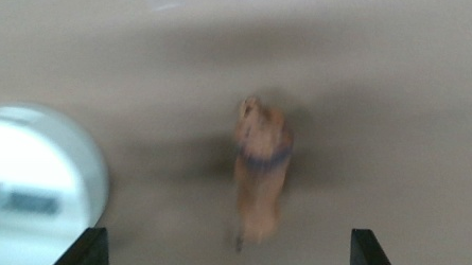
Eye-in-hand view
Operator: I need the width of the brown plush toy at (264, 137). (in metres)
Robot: 0.030m or so.
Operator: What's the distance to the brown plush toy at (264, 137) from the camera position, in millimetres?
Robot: Close to 212mm.
